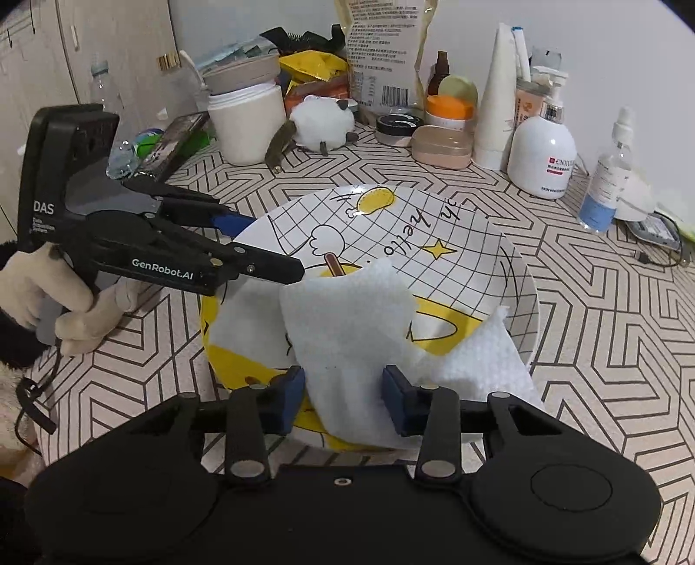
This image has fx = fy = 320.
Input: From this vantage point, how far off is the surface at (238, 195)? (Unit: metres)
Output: Estimated at 0.331 metres.
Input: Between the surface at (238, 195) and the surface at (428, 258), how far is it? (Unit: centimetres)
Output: Around 22.2 centimetres.
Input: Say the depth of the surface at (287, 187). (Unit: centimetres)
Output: 33.0 centimetres, roughly.
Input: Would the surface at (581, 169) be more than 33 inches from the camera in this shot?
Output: No
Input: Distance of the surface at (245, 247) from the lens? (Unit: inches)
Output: 6.9 inches or so.
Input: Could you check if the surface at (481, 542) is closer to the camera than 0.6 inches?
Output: No
